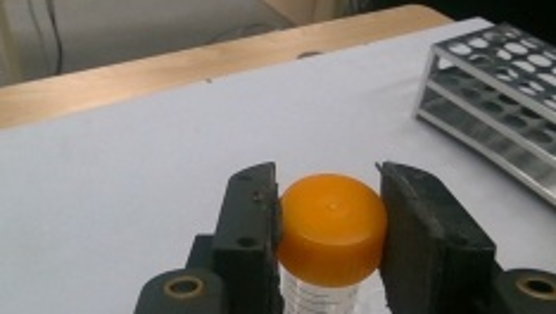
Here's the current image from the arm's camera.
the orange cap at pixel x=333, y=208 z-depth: 9.7 cm
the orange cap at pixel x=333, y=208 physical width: 1.9 cm
